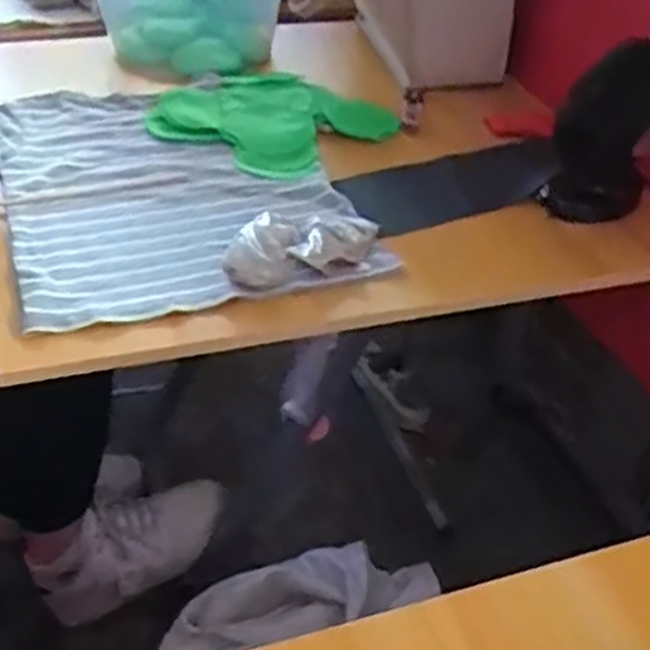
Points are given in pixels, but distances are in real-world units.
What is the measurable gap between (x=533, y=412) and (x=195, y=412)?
1.824 feet

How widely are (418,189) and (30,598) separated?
0.526m

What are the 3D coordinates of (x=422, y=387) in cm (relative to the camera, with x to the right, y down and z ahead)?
(16.3, 10.4, 144.0)

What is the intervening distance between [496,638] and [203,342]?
0.286 metres

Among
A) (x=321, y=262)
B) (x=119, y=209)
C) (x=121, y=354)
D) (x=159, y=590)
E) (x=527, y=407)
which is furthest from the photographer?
(x=527, y=407)

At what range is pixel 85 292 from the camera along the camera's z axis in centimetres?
66.6

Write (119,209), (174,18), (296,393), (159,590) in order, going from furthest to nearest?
(174,18) → (159,590) → (296,393) → (119,209)

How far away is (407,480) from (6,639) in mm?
655

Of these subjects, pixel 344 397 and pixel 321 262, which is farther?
pixel 344 397

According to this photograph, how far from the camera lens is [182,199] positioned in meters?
0.807

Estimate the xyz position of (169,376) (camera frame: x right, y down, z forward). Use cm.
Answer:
(-24.3, 8.0, 134.7)

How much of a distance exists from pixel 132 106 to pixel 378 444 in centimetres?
54.5

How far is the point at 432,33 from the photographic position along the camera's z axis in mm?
1295

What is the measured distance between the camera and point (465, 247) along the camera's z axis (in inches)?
30.05

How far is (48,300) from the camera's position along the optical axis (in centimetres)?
65.2

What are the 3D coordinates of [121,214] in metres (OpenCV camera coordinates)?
(-0.184, -0.099, 0.785)

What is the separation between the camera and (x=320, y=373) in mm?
918

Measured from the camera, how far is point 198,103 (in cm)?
101.7

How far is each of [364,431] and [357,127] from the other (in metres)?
0.400

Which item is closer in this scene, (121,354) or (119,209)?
(121,354)

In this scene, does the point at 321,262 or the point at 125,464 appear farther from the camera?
the point at 125,464

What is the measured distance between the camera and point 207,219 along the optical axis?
773 mm

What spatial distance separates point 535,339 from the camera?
1.453 metres
